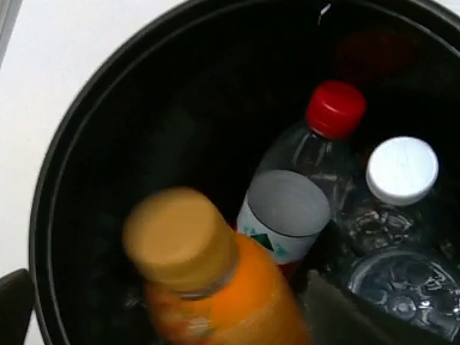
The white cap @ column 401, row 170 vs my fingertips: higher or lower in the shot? higher
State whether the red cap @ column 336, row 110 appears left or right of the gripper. right
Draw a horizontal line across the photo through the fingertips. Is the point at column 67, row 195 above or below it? above
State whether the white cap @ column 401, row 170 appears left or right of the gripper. right
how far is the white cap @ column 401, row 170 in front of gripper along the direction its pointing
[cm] 8.2
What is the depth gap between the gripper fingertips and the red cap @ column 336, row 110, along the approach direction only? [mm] 135
